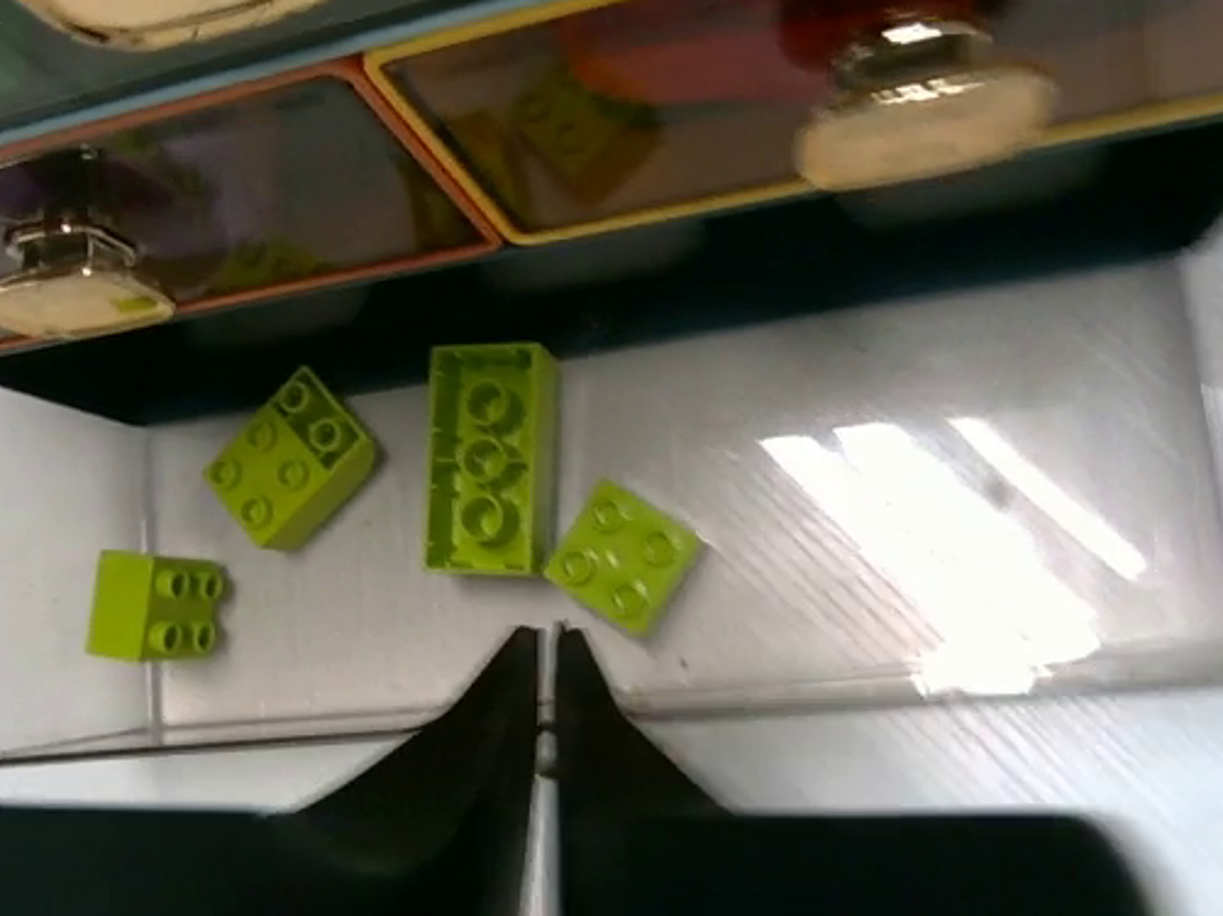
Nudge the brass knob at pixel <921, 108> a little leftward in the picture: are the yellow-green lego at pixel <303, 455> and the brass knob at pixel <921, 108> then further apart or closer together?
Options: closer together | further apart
closer together
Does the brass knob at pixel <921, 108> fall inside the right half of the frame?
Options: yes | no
yes
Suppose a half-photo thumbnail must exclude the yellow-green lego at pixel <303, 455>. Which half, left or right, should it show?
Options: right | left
right
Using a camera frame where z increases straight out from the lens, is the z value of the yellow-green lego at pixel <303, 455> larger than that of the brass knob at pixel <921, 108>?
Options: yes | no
yes
